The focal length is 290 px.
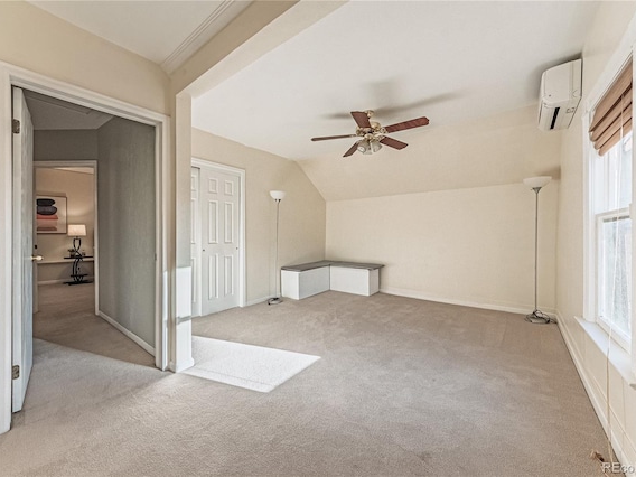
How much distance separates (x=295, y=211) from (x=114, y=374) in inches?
145

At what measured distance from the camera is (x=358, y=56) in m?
2.27

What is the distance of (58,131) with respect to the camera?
3.88 m

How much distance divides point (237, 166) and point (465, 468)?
417cm

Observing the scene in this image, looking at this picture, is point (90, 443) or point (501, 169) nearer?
point (90, 443)

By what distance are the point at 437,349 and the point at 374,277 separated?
2597mm

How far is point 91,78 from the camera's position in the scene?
2.02m

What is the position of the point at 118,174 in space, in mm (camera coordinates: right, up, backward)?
(-2294, 737, -3283)

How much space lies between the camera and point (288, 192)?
5228 millimetres

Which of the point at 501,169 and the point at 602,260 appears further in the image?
the point at 501,169

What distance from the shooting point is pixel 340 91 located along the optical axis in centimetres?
281

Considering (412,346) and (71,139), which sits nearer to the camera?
(412,346)

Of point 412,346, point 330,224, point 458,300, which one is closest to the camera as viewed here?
point 412,346

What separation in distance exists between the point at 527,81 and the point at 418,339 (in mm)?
2745

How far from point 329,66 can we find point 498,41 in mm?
1257

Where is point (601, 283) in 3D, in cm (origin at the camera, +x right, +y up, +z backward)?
(200, -32, -204)

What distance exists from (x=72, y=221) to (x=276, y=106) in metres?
6.33

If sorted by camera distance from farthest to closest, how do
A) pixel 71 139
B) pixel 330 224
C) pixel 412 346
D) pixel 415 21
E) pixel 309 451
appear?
pixel 330 224, pixel 71 139, pixel 412 346, pixel 415 21, pixel 309 451

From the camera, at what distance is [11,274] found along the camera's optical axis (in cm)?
174

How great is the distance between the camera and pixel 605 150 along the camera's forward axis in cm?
190

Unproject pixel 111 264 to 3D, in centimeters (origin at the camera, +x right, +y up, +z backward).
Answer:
(-256, -33, -355)

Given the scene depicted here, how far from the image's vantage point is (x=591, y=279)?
2108 millimetres

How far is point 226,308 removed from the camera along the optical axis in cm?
429
